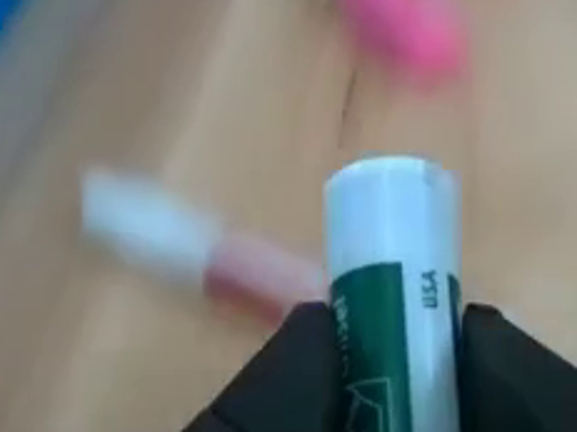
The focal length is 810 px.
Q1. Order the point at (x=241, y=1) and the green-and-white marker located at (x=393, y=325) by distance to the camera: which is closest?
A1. green-and-white marker located at (x=393, y=325)

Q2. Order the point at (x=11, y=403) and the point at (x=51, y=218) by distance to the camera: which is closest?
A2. point at (x=11, y=403)

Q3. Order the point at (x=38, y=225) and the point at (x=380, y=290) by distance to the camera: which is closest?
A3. point at (x=380, y=290)

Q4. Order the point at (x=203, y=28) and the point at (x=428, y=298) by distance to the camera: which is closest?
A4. point at (x=428, y=298)

